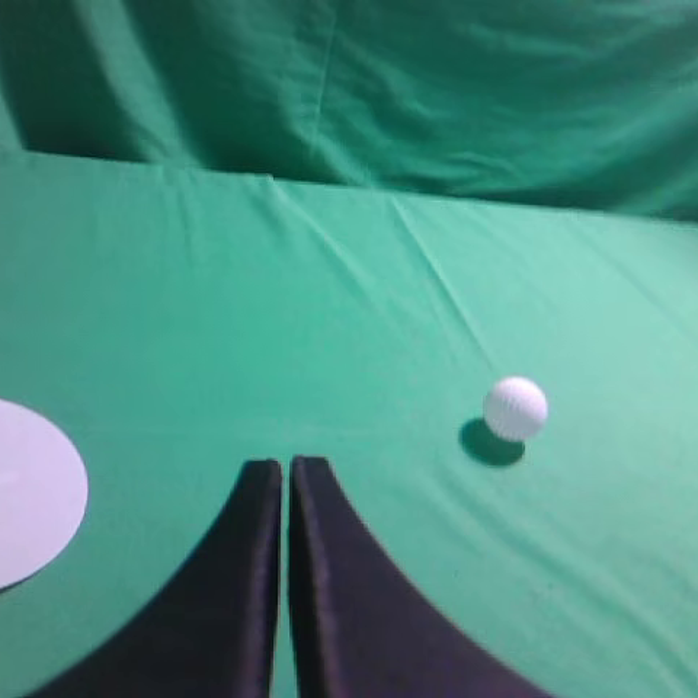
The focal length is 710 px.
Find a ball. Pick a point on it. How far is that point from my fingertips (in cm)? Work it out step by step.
Where the fingertips would meet: at (290, 513), depth ≈ 12.0 cm
Ball: at (515, 403), depth ≈ 45.9 cm
Forward = object depth − fingertip depth = 45.9 − 12.0 = 33.9 cm
Right of the fingertips ≈ 15.0 cm
Down from the fingertips ≈ 1.9 cm
Distance = √(forward² + right² + down²) = √(33.9² + 15.0² + 1.9²) = 37.1 cm
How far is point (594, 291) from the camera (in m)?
0.682
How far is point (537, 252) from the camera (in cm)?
72.3
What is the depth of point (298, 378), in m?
0.488
